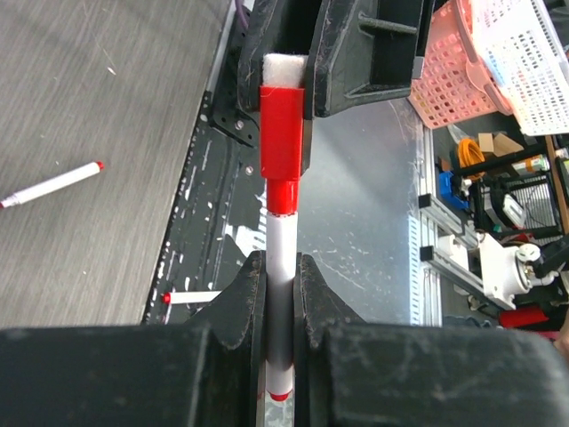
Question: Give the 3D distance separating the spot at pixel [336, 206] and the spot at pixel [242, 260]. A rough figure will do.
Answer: Approx. 21cm.

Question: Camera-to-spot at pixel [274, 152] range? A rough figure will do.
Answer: Approx. 9cm.

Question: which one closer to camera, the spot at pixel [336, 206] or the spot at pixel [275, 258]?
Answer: The spot at pixel [275, 258].

